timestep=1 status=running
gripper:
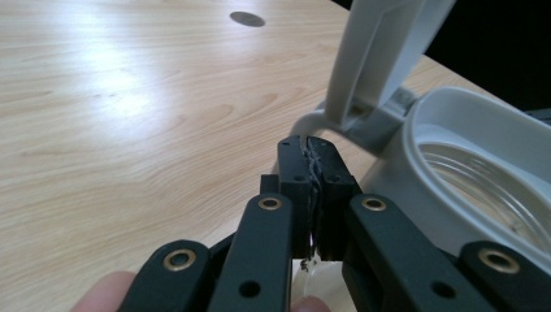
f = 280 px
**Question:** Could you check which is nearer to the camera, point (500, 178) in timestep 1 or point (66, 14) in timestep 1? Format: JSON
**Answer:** {"estimate": "point (500, 178) in timestep 1"}

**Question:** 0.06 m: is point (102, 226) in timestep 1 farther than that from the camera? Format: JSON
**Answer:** {"estimate": true}

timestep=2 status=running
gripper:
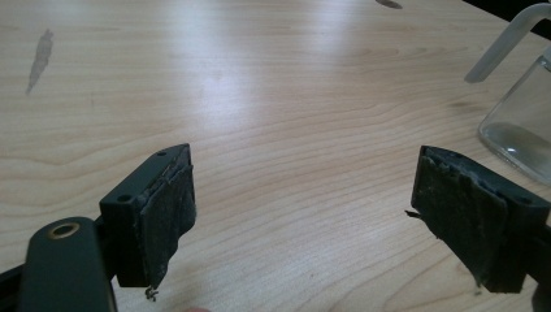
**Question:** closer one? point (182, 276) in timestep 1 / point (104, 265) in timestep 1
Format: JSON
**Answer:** {"estimate": "point (182, 276) in timestep 1"}

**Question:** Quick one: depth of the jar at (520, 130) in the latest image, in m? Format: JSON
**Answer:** {"estimate_m": 0.200}

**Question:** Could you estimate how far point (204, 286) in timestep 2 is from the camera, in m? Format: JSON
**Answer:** {"estimate_m": 0.112}

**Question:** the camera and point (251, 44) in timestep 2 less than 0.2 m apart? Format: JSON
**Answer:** {"estimate": false}

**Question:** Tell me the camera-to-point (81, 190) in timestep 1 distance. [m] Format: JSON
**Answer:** {"estimate_m": 0.153}

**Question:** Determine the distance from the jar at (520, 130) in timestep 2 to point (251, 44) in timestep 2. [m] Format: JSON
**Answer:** {"estimate_m": 0.229}

